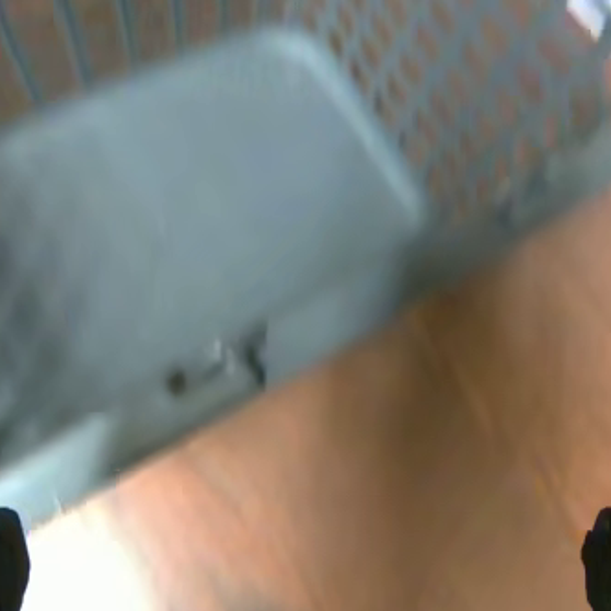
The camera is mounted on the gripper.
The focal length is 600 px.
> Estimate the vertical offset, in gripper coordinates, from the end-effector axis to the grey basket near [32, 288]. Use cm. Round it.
down 8
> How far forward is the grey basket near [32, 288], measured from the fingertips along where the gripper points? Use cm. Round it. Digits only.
31
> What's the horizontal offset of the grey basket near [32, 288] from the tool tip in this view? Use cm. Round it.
left 18
